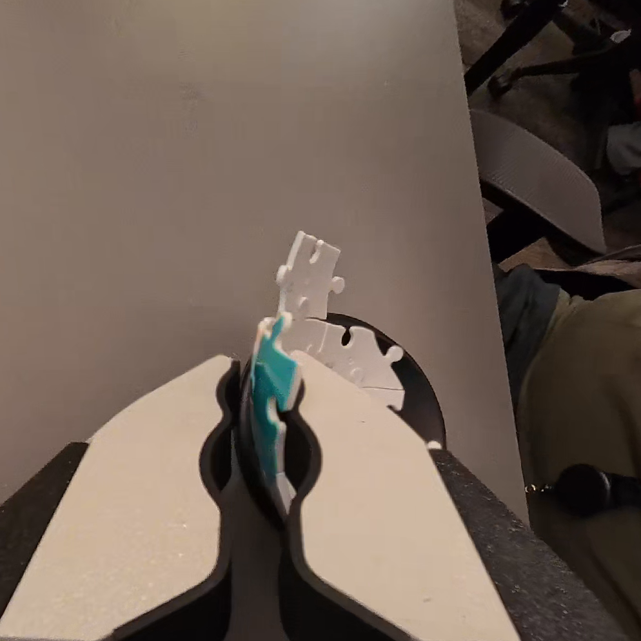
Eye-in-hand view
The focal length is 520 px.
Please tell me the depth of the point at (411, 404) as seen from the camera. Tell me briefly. Roughly 0.198 metres.
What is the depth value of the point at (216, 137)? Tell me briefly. About 0.203 metres from the camera.
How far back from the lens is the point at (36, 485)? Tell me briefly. I'd estimate 0.077 metres.
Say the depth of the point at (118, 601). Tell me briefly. Estimated at 0.060 metres.
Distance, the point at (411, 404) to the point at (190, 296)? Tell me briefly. Around 0.091 metres.
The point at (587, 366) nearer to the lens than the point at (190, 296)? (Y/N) N.
